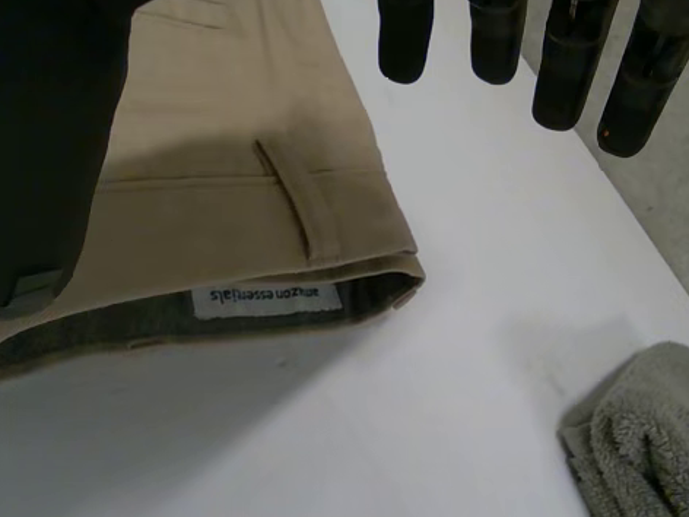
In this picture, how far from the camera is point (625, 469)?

28.4 centimeters

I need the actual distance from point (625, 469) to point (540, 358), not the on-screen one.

8.6 centimeters

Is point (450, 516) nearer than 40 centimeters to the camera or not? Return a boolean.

True

